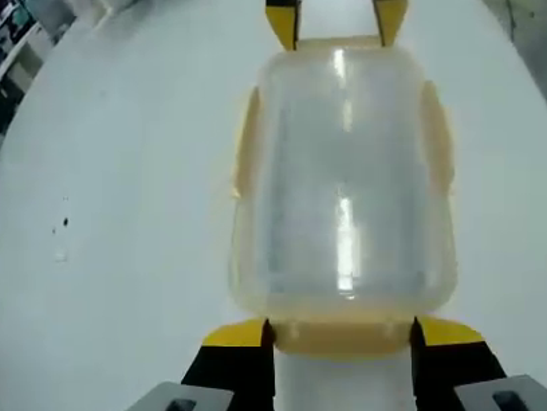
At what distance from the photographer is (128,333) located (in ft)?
0.75

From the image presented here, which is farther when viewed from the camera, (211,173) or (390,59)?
(211,173)

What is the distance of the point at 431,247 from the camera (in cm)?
16.7

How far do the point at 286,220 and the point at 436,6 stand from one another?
0.36m

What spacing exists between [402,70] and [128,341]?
35.0 cm

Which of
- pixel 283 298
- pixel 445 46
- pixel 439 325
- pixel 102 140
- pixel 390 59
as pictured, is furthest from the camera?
pixel 102 140

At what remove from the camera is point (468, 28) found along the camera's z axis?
0.25 metres

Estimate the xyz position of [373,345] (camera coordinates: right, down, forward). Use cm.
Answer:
(3.9, 6.1, 10.5)

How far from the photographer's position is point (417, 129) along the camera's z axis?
18.6 centimetres

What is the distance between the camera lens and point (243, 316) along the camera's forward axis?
0.20m

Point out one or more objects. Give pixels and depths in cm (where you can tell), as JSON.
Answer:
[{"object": "white table", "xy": [103, 198], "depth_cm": 29.2}, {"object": "clear plastic food container", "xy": [342, 171]}]

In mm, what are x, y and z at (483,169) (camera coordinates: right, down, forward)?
(175, -28, 191)

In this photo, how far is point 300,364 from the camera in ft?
0.60

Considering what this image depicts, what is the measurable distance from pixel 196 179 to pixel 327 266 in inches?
5.88

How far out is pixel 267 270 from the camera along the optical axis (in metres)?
0.19

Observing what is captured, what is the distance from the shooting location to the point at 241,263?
0.20 meters

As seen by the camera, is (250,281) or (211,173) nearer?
(250,281)

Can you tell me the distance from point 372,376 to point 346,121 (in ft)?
0.62
